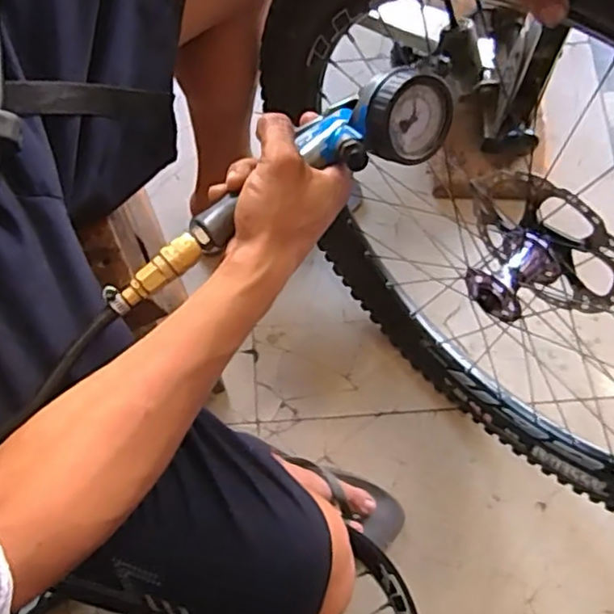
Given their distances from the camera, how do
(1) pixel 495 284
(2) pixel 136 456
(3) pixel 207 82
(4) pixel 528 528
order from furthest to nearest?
(4) pixel 528 528, (3) pixel 207 82, (1) pixel 495 284, (2) pixel 136 456

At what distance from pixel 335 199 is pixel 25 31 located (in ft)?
0.89

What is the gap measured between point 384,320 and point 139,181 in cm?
45.2

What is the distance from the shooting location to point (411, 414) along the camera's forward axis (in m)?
0.94

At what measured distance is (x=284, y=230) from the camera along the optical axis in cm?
41.4

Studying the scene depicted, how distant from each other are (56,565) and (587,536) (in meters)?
0.77

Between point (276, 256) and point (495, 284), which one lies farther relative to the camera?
point (495, 284)

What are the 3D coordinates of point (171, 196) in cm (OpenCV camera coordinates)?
(-22.4, -18.2, 104.7)

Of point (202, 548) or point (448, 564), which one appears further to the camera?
point (448, 564)

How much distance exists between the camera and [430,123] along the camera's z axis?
0.44 meters

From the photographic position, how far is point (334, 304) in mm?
978

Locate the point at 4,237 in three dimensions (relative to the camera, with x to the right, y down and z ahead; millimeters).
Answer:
(-213, -49, 446)

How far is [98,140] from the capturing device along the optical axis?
523mm

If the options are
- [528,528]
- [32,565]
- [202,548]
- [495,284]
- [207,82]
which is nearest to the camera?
[32,565]

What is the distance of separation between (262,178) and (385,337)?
23.07 inches

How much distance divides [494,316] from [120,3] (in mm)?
438

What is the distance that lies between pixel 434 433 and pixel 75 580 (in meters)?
0.62

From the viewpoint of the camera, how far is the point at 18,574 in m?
0.32

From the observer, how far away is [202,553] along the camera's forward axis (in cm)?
40.6

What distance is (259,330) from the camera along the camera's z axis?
978 mm

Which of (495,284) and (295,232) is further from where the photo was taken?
(495,284)

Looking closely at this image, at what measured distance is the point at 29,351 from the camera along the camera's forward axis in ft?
1.43

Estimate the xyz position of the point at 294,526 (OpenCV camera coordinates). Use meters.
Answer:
(-0.008, 0.145, 0.419)
